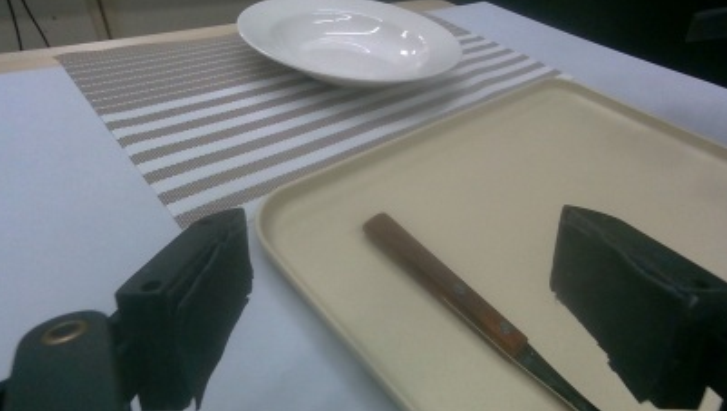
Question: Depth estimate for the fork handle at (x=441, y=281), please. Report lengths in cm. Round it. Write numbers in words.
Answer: twenty centimetres

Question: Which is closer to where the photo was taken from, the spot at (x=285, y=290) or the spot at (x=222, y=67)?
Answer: the spot at (x=285, y=290)

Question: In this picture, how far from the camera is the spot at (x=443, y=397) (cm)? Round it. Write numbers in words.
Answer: sixteen centimetres

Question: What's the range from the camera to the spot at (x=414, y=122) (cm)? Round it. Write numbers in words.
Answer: thirty-three centimetres

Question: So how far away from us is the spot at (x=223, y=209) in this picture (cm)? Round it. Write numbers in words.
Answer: twenty-three centimetres

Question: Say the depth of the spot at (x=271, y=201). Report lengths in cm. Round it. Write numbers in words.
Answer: twenty-two centimetres

